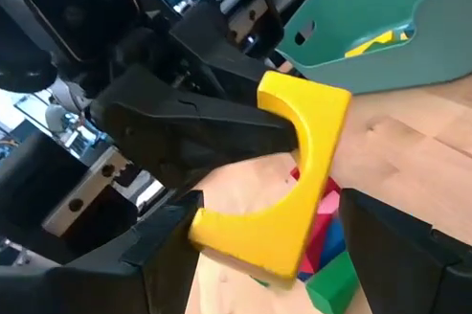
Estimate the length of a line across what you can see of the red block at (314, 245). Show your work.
Real size ≈ 6.2 cm
Edge pixels: (307, 272), (324, 214)
Size in the image = √((324 − 307)² + (272 − 214)²) = 60 px
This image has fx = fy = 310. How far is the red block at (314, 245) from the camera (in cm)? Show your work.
Depth = focal length × real size / size in the image = 310 × 6.2 / 60 = 32.0 cm
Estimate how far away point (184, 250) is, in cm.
7.9
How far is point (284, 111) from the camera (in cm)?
10.6
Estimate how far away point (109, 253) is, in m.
0.063
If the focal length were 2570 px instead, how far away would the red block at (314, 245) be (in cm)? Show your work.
Depth = focal length × real size / size in the image = 2570 × 6.2 / 60 = 265.6 cm
